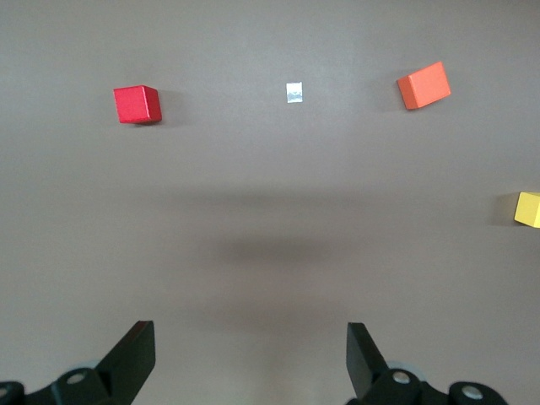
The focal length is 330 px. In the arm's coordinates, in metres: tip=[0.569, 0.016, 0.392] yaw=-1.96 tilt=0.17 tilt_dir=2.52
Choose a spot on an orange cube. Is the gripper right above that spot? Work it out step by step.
Orange cube: pixel (423, 88)
Spot straight below the gripper: (275, 184)
Error right in the image ≈ 0.215 m
Error up in the image ≈ 0.147 m
Image right, in the arm's axes = (cos(yaw), sin(yaw)) = (cos(-1.96), sin(-1.96)) = (-0.379, -0.925)
Image up, in the arm's axes = (-sin(yaw), cos(yaw)) = (0.925, -0.379)
Move = error right × image right + error up × image up = 0.215 × (-0.379, -0.925) + 0.147 × (0.925, -0.379) = (0.054, -0.255) m
Target = tip + move = (0.569, 0.016) + (0.054, -0.255) = (0.623, -0.239) m
Distance to move = √(0.054² + (-0.255)²) = 0.261 m
Lined up (within 0.02 m)? 0.261 ≥ 0.02, so no
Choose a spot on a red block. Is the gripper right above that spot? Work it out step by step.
Red block: pixel (137, 101)
Spot straight below the gripper: (275, 184)
Error right in the image ≈ -0.201 m
Error up in the image ≈ 0.135 m
Image right, in the arm's axes = (cos(yaw), sin(yaw)) = (cos(-1.96), sin(-1.96)) = (-0.379, -0.925)
Image up, in the arm's axes = (-sin(yaw), cos(yaw)) = (0.925, -0.379)
Move = error right × image right + error up × image up = -0.201 × (-0.379, -0.925) + 0.135 × (0.925, -0.379) = (0.201, 0.135) m
Target = tip + move = (0.569, 0.016) + (0.201, 0.135) = (0.770, 0.151) m
Distance to move = √(0.201² + 0.135²) = 0.242 m
Lined up (within 0.02 m)? 0.242 ≥ 0.02, so no
